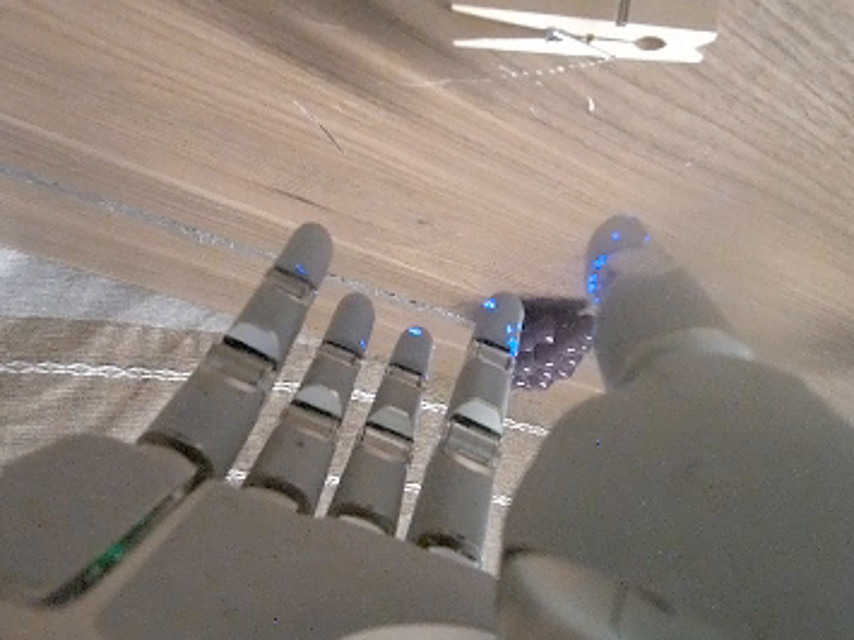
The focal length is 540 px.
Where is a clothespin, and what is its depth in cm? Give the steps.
Location: (605, 22)
Edge pixels: (453, 9), (714, 33)
Size in the image = √((714 - 453)² + (33 - 9)²) = 262 px
True size ≈ 7.2 cm
Distance from the camera = focal length · true size / size in the image = 540 · 7.2 / 262 = 14.8 cm
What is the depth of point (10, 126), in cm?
29.9
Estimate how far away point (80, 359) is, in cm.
60.3
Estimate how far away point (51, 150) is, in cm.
31.9
